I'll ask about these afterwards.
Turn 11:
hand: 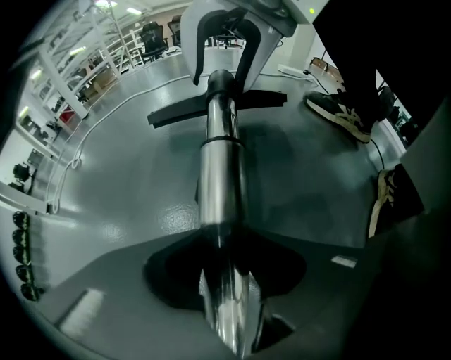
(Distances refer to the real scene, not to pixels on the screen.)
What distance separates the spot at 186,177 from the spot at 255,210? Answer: around 12.4cm
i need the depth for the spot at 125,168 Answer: around 18.1cm
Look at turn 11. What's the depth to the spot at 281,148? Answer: around 19.8cm
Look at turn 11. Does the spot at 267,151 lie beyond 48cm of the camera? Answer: no
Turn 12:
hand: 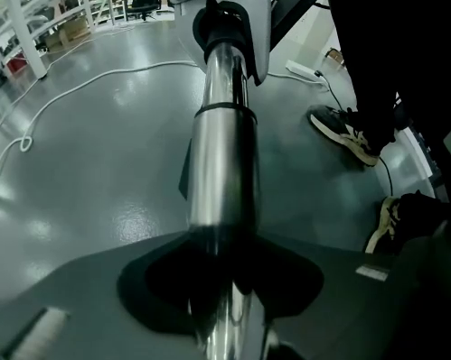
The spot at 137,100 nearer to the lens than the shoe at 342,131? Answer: yes
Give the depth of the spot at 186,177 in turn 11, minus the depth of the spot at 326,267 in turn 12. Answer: -4.6cm
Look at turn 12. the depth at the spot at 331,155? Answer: around 34.5cm
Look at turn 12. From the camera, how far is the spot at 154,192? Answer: around 21.4cm
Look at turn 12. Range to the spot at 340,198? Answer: around 29.3cm
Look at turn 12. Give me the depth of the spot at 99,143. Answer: around 21.8cm
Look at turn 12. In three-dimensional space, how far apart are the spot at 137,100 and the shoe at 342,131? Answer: around 60.6cm
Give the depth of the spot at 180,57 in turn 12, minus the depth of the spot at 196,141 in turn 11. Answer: 19.7cm
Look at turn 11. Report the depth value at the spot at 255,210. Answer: around 15.2cm
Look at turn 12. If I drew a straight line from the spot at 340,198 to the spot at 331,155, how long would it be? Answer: around 13.1cm
